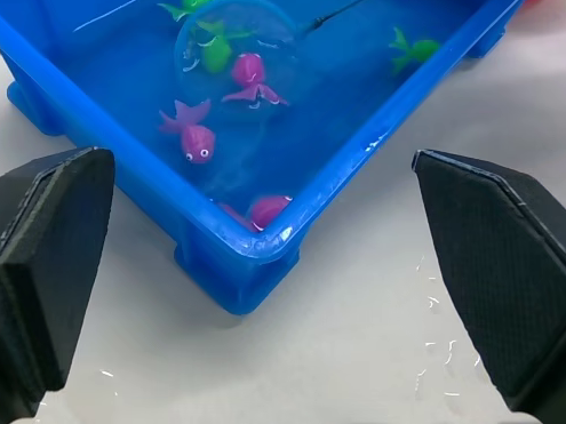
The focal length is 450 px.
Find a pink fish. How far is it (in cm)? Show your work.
Location: (197, 137)
Opposite edges: (169, 133), (212, 131)
Apparent span = √((212 − 169)² + (133 − 131)²) = 43 px
Real span ≈ 2.3 cm
Distance = focal length × real span / apparent span = 450 × 2.3 / 43 = 24.1 cm
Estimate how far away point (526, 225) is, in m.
0.065
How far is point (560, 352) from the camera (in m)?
0.061
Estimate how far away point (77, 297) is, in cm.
7.6
